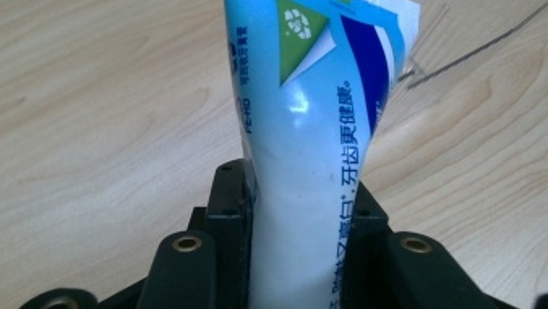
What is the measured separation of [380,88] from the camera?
7.4cm

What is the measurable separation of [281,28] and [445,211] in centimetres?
20.9

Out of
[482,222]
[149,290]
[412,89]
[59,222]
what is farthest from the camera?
[412,89]

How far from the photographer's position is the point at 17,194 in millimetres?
215

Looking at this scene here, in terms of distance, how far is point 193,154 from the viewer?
0.768ft

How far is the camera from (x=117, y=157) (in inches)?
9.02

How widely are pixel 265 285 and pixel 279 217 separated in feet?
0.050

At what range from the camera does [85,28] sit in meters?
0.261

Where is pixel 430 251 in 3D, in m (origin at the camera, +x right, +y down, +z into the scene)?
(0.031, 0.020, 0.073)

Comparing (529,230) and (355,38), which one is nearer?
(355,38)

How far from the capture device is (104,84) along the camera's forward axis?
246 millimetres

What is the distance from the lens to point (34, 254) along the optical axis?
0.668 ft

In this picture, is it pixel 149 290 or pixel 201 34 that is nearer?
pixel 149 290

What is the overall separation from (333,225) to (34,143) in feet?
0.773

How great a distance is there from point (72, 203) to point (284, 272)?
197mm

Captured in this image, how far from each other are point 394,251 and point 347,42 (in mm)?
43

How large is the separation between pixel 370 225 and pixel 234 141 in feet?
0.552

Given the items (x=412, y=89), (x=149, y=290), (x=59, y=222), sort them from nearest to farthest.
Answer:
(x=149, y=290) → (x=59, y=222) → (x=412, y=89)

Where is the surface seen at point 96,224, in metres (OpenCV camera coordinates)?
(-0.113, 0.044, 0.213)

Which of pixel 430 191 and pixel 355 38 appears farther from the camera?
pixel 430 191

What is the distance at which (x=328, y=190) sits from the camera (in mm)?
70

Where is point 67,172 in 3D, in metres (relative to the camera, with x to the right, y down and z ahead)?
(-0.138, 0.012, 0.223)

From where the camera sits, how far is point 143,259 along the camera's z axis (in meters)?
0.209
